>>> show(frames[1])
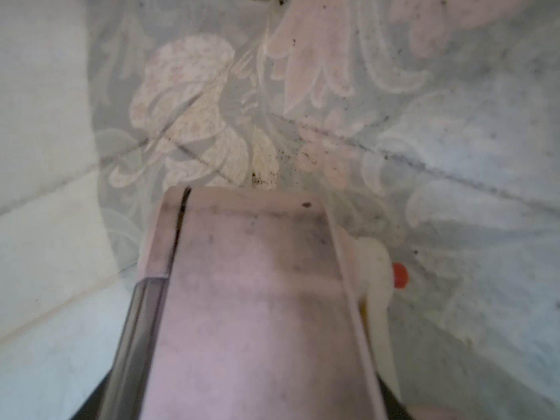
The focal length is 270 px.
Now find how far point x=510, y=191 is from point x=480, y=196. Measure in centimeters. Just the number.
0.7
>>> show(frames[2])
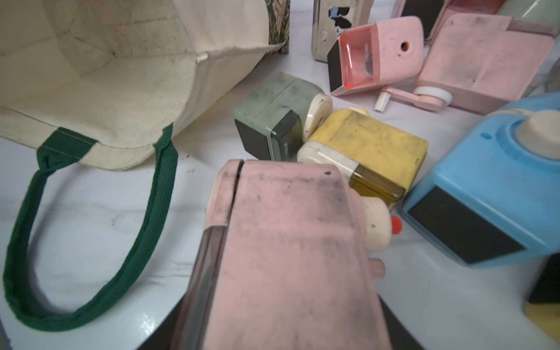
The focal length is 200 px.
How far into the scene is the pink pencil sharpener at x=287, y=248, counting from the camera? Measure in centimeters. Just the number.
6.5
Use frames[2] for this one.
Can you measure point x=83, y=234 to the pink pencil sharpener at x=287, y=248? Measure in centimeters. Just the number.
23.3
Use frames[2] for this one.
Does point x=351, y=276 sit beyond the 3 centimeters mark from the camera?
Yes.
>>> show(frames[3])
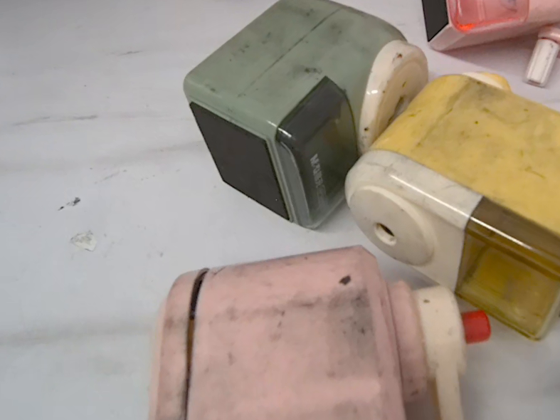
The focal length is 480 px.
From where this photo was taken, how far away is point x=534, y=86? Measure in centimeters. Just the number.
22.2
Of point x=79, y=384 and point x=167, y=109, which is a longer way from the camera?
point x=167, y=109
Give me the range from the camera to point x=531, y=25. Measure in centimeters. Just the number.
20.5
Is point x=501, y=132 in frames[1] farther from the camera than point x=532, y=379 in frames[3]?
No.
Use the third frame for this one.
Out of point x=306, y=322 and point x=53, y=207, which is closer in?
point x=306, y=322
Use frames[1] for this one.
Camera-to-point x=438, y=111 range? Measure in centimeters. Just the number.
9.1
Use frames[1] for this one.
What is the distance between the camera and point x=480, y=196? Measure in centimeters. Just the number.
9.3
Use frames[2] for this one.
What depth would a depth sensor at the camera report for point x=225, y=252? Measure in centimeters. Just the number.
6.6
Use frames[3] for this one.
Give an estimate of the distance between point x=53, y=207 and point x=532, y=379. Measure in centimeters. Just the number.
21.5
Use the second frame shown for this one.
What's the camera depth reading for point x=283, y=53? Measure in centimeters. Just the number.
32.7
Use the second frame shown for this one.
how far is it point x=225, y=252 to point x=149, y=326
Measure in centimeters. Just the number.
13.8
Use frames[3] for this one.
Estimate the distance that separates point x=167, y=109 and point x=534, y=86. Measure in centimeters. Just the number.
19.2
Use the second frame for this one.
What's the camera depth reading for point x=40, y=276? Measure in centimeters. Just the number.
17.5
